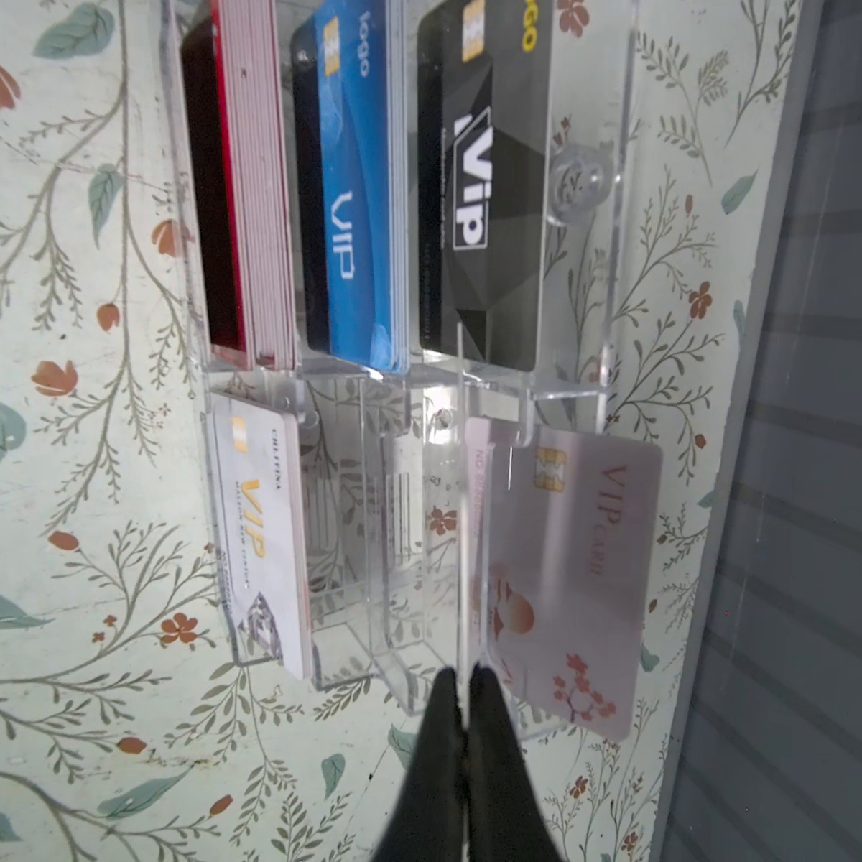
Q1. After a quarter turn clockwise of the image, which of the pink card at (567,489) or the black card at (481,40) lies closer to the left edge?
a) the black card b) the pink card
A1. b) the pink card

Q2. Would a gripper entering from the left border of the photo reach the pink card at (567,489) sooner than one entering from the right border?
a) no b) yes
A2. a) no

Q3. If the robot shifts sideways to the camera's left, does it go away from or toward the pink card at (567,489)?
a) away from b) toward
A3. a) away from

